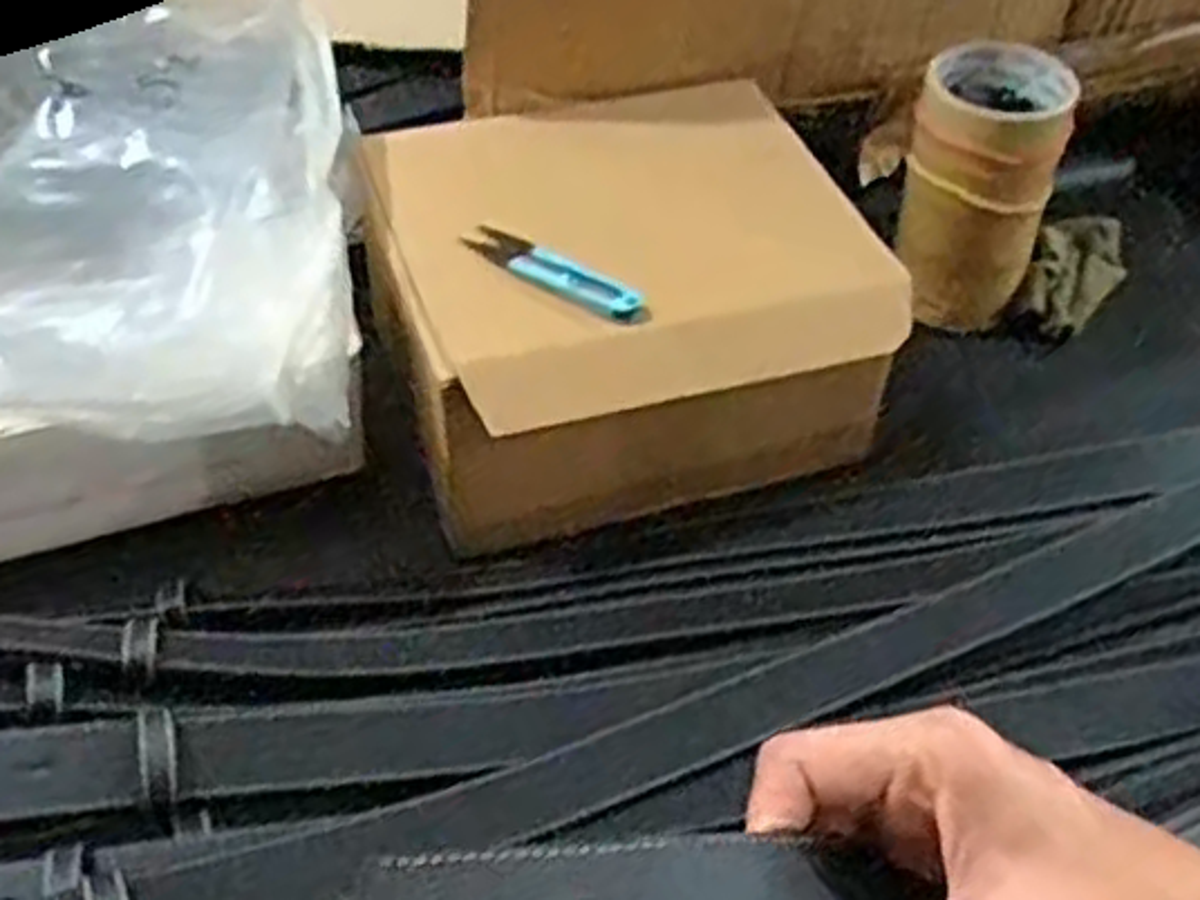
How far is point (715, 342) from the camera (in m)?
0.632
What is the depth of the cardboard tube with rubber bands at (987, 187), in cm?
75.4
